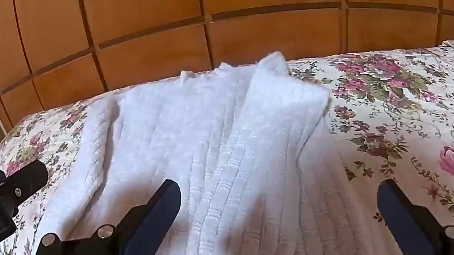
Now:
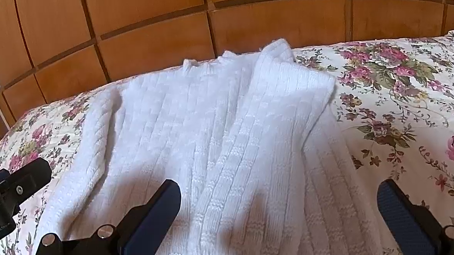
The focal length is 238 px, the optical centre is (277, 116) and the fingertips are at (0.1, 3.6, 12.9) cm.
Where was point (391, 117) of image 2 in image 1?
[384, 129]
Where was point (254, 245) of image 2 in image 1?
[250, 253]
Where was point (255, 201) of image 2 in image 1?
[251, 211]
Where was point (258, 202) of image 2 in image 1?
[254, 212]
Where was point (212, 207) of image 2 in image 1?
[209, 217]
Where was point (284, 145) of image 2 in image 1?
[279, 157]
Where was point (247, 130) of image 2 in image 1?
[243, 142]
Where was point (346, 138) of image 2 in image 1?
[340, 150]
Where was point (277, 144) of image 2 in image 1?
[272, 156]
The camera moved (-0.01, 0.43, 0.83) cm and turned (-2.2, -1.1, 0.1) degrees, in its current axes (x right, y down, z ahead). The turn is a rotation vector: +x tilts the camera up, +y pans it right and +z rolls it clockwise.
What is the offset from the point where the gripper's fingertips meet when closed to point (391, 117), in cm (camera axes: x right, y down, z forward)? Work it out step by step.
In image 1: (384, 129)
Lens distortion: too large to triangulate
Estimated depth ≈ 32.6 cm
Right of the camera ≈ 16.9 cm
Down from the camera ≈ 0.1 cm
Offset = (right, down, depth) - fingertips = (16.9, 0.1, 32.6) - (0.1, 3.6, 12.9) = (16.8, -3.5, 19.7) cm
Would closing now pinch that exact spot? no
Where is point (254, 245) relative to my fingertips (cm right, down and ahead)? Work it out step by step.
In image 1: (250, 253)
Lens distortion: too large to triangulate
Estimated depth ≈ 17.6 cm
Right of the camera ≈ -2.0 cm
Down from the camera ≈ 10.6 cm
Offset = (right, down, depth) - fingertips = (-2.0, 10.6, 17.6) - (0.1, 3.6, 12.9) = (-2.1, 7.0, 4.7) cm
Would closing now pinch that exact spot? no
